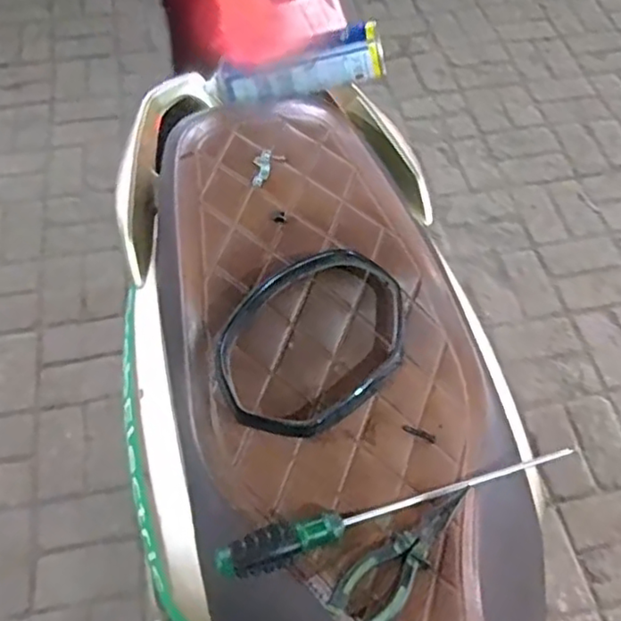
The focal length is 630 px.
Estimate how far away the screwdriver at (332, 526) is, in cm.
56.4
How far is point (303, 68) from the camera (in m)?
0.764
